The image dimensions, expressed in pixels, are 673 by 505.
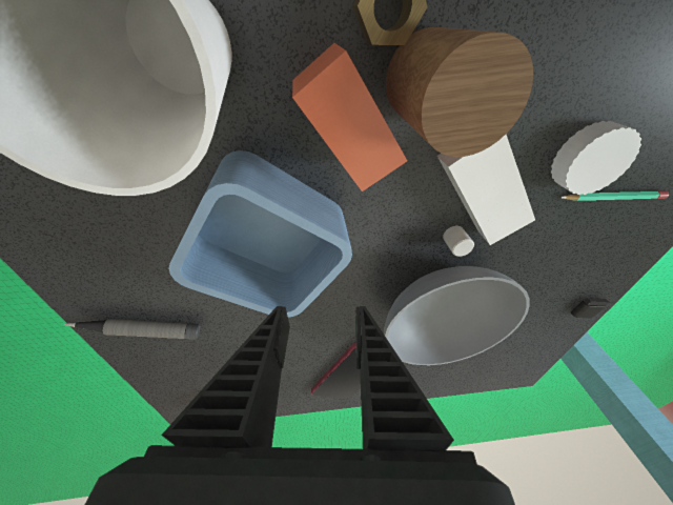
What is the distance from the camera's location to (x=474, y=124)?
137mm

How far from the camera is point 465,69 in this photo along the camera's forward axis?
0.122m

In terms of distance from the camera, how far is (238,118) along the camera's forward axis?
0.608 feet

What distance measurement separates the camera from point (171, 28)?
150mm

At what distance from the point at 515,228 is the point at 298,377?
0.345 metres

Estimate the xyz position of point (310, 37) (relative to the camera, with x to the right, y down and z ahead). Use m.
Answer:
(-0.015, -0.125, 0.162)

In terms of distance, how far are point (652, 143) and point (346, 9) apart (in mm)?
272

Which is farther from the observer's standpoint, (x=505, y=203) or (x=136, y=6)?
(x=505, y=203)

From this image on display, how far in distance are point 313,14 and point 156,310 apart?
29.6 centimetres

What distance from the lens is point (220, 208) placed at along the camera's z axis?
0.223 metres

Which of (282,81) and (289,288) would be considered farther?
(289,288)

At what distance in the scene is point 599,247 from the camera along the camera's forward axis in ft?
1.014

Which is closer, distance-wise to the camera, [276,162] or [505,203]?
[276,162]

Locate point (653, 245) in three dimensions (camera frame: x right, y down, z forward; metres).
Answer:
(0.359, -0.008, 0.317)

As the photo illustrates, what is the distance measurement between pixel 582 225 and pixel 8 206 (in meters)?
0.496

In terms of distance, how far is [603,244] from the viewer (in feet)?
1.005

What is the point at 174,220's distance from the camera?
0.228 meters
